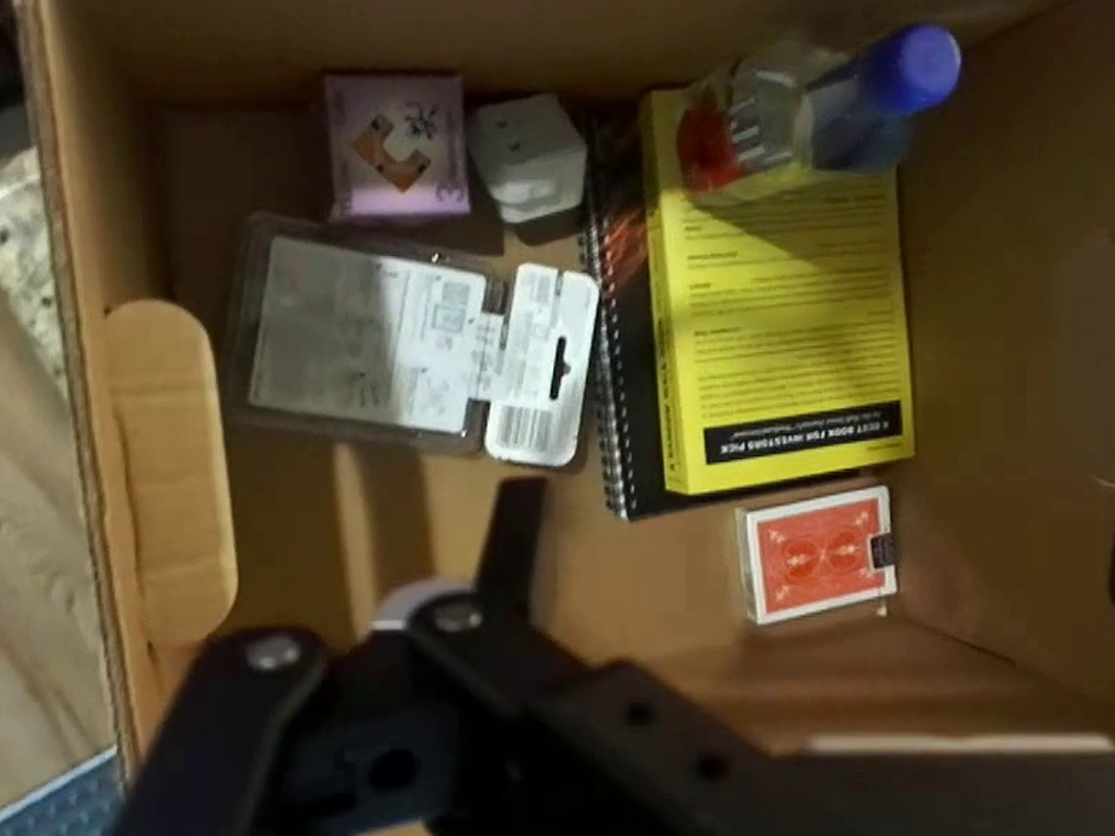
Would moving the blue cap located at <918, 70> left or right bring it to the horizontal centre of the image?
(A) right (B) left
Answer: (B) left
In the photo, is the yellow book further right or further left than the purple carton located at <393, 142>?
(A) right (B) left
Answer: (A) right
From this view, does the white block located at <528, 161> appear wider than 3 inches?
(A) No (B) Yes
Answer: (A) No
